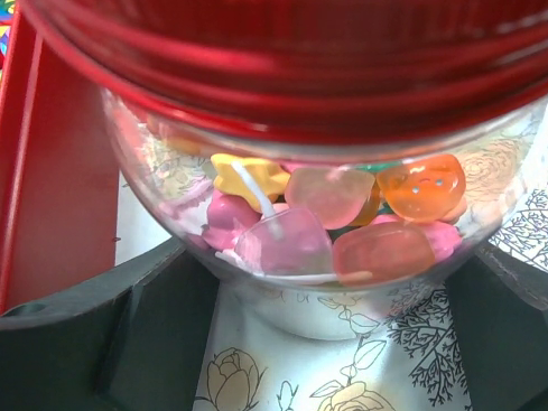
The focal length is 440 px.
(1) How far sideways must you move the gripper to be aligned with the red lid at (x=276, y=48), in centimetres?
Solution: left 0.4 cm
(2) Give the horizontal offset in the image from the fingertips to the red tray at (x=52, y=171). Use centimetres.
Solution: left 7.6 cm
